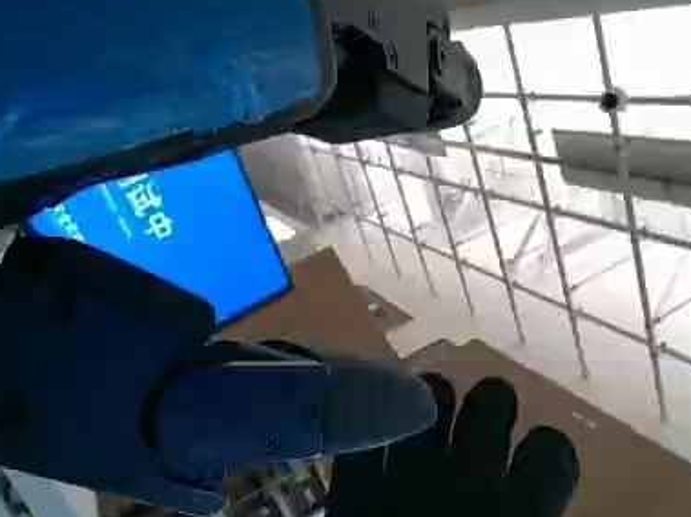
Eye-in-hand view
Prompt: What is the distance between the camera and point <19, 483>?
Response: The depth is 0.95 m.

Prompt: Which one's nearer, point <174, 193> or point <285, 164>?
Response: Point <174, 193> is closer.

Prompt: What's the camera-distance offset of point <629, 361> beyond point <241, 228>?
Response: 2.42 m.

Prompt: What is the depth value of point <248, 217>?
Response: The camera is 1.26 m from point <248, 217>.

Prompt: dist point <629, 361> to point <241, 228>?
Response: roughly 2.99 m

